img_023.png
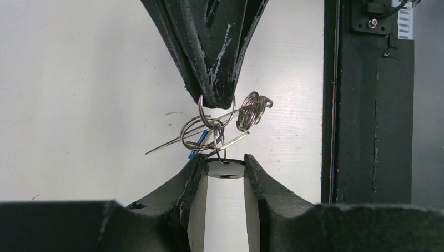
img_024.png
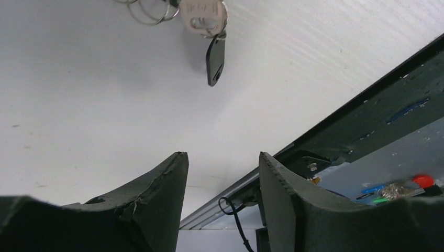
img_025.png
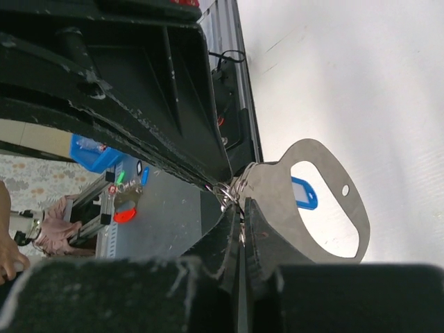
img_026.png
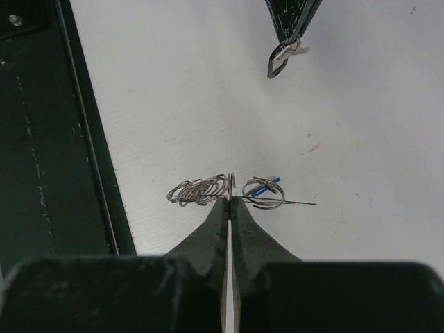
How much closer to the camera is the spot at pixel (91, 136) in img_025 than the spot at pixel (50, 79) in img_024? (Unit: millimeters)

22 mm.

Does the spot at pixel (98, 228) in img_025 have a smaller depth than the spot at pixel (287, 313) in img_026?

No.

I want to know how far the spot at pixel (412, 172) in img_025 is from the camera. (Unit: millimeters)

290 mm.

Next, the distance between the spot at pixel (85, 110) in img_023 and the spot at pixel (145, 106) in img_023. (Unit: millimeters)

84 mm.

